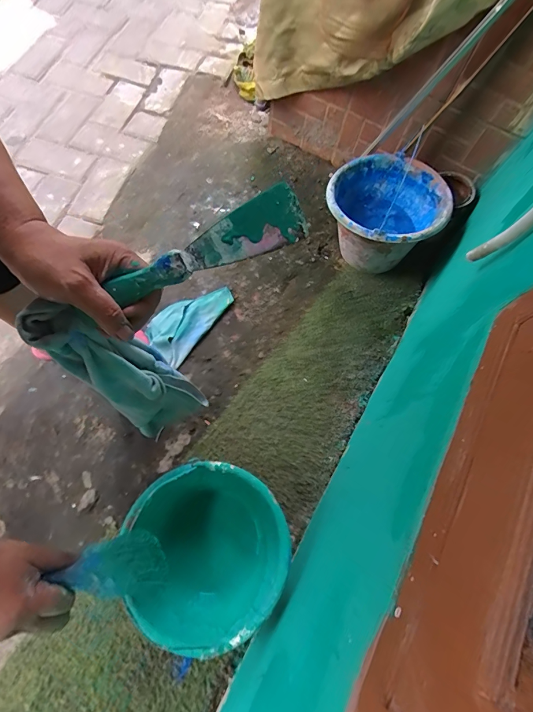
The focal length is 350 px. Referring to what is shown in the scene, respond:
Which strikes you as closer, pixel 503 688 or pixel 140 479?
pixel 503 688

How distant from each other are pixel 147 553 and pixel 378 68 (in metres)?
1.005

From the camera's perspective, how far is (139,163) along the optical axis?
1024 mm

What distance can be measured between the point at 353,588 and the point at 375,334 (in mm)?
571

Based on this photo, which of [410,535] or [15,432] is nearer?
[410,535]

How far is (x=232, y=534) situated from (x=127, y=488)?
225 millimetres

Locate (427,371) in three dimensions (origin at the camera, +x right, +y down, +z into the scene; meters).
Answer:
(0.244, 0.024, 0.537)

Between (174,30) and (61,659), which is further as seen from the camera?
(174,30)

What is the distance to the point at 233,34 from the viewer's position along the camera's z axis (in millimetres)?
1352

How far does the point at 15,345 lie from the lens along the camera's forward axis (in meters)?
0.806

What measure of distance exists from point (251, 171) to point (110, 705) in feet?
3.972

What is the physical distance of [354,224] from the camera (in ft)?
2.452

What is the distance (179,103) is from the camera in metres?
1.155

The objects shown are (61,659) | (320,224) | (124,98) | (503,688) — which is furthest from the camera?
(124,98)

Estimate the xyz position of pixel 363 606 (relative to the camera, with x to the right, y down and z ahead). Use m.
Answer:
(0.092, 0.236, 0.335)

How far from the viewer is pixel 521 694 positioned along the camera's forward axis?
0.178 metres

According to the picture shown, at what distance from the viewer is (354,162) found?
2.858 feet

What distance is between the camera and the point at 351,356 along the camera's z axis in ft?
2.677

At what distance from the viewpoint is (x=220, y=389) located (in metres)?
0.779

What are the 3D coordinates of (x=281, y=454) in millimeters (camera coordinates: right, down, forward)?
(30, 201, 729)

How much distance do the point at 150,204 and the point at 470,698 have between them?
106.4 cm

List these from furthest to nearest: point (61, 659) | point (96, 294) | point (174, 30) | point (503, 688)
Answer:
point (174, 30)
point (61, 659)
point (96, 294)
point (503, 688)

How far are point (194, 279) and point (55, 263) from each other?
62.6cm
